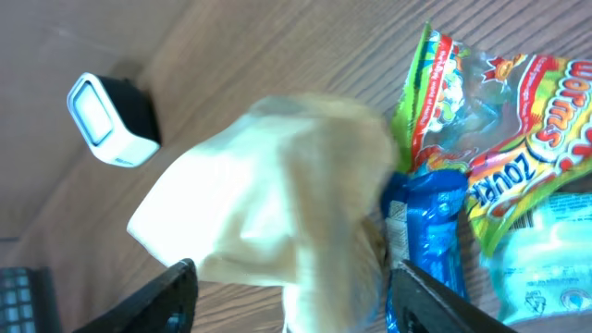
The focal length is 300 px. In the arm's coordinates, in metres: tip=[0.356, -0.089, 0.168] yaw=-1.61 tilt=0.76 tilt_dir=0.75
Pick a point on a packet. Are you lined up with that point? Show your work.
Packet: at (492, 121)
Spot straight below the gripper: (395, 231)
Gap right in the picture ~ 0.054 m
Gap up in the picture ~ 0.069 m
Picture right, in the arm's axes = (cos(yaw), sin(yaw)) = (cos(-1.61), sin(-1.61)) = (-0.039, -0.999)
Picture up, in the arm's axes = (-sin(yaw), cos(yaw)) = (0.999, -0.039)
Move = gap right * picture right + gap up * picture up = 0.054 * (-0.039, -0.999) + 0.069 * (0.999, -0.039) = (0.067, -0.057) m
New position = tip + move = (0.356, -0.089) + (0.067, -0.057) = (0.423, -0.146) m
Length of the move = sqrt(0.067**2 + (-0.057)**2) = 0.088 m
Lined up (within 0.02 m)? 0.088 >= 0.02, so no
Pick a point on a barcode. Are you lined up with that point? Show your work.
Barcode: at (523, 223)
Spot straight below the gripper: (395, 231)
Gap right in the picture ~ 0.068 m
Gap up in the picture ~ 0.008 m
Picture right, in the arm's axes = (cos(yaw), sin(yaw)) = (cos(-1.61), sin(-1.61)) = (-0.039, -0.999)
Picture up, in the arm's axes = (-sin(yaw), cos(yaw)) = (0.999, -0.039)
Move = gap right * picture right + gap up * picture up = 0.068 * (-0.039, -0.999) + 0.008 * (0.999, -0.039) = (0.005, -0.068) m
New position = tip + move = (0.356, -0.089) + (0.005, -0.068) = (0.361, -0.157) m
Length of the move = sqrt(0.005**2 + (-0.068)**2) = 0.068 m
Lined up (within 0.02 m)? 0.068 >= 0.02, so no
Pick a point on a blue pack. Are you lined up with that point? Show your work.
Blue pack: at (422, 199)
Spot straight below the gripper: (395, 231)
Gap right in the picture ~ 0.017 m
Gap up in the picture ~ 0.022 m
Picture right, in the arm's axes = (cos(yaw), sin(yaw)) = (cos(-1.61), sin(-1.61)) = (-0.039, -0.999)
Picture up, in the arm's axes = (-sin(yaw), cos(yaw)) = (0.999, -0.039)
Move = gap right * picture right + gap up * picture up = 0.017 * (-0.039, -0.999) + 0.022 * (0.999, -0.039) = (0.021, -0.018) m
New position = tip + move = (0.356, -0.089) + (0.021, -0.018) = (0.377, -0.107) m
Length of the move = sqrt(0.021**2 + (-0.018)**2) = 0.028 m
Lined up (within 0.02 m)? 0.028 >= 0.02, so no
